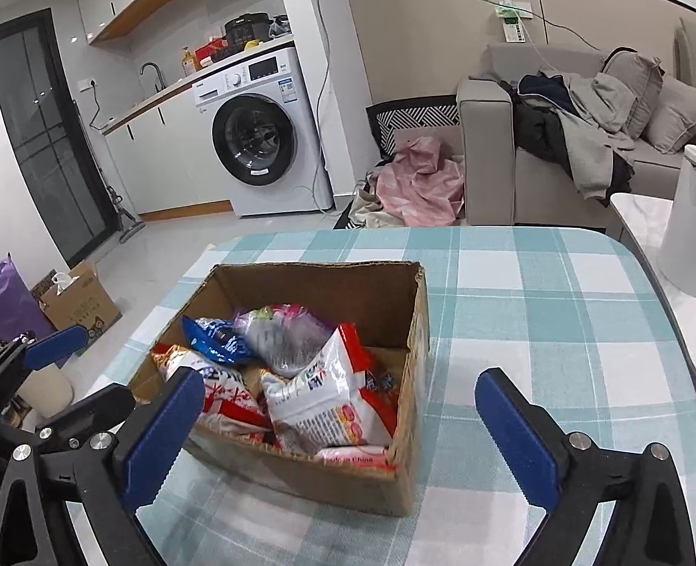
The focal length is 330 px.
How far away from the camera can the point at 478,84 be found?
117.7 centimetres

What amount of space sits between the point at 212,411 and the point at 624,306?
407 mm

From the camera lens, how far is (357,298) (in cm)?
26.3

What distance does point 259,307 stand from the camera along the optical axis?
310 millimetres

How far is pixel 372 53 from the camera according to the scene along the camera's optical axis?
4.995ft

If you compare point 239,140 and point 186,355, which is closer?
point 186,355

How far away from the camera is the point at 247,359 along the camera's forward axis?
0.244 meters

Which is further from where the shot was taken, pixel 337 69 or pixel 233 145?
pixel 233 145

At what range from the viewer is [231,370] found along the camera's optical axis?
22.7 cm

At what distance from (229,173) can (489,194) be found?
131.7cm

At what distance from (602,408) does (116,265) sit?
242.5 centimetres

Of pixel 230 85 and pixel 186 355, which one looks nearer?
pixel 186 355

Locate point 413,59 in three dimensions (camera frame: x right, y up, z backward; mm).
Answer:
(362, 1215, -1481)

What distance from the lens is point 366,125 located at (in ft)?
5.355

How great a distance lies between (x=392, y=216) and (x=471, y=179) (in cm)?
38.3

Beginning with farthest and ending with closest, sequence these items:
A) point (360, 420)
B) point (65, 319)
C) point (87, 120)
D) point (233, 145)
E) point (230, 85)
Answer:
point (87, 120) > point (233, 145) > point (230, 85) > point (65, 319) > point (360, 420)

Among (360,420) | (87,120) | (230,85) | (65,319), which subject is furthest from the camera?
(87,120)

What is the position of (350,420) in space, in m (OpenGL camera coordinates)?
(0.002, -0.079, -0.179)

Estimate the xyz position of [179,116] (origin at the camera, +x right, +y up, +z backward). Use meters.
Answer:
(-0.994, 0.986, -1.595)

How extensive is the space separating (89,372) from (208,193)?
52.01 inches

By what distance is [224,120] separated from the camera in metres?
1.418

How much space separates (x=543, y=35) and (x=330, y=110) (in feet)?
4.005

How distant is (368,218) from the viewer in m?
1.408
